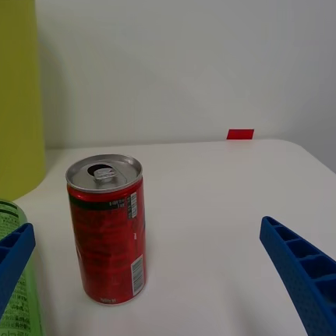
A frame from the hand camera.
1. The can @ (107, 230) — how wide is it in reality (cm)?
Probably around 5.0cm.
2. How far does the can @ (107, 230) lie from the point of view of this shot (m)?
It's about 0.199m away.
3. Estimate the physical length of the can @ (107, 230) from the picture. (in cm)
Around 11.3cm, longest side.
